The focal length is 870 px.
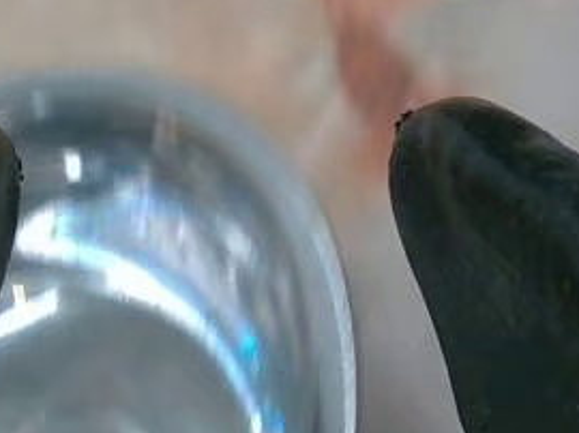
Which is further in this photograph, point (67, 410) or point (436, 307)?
point (67, 410)

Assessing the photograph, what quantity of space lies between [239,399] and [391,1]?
0.345 feet

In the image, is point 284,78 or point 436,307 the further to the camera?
point 284,78

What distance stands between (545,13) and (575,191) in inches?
4.92

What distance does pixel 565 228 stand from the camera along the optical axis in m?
0.069

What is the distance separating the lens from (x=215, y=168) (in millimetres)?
158

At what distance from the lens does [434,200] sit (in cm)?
8.9

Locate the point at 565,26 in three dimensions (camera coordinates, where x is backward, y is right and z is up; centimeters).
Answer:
(-18.4, 5.5, 3.8)

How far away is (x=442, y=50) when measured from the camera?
0.634 ft

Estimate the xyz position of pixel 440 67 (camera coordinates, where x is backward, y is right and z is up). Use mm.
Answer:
(-190, 31, 32)

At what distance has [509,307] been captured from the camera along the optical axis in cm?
7.5

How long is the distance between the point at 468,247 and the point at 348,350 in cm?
3.9

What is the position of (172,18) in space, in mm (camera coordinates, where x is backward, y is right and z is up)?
(-223, -30, 51)

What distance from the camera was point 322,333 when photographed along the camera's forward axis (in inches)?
4.71

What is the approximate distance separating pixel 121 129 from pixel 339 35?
60 mm

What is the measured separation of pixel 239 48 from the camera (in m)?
0.207

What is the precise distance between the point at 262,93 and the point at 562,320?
0.443ft

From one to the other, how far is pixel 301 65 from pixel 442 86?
3.2 centimetres

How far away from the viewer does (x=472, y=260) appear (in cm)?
8.1

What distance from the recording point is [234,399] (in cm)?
15.1
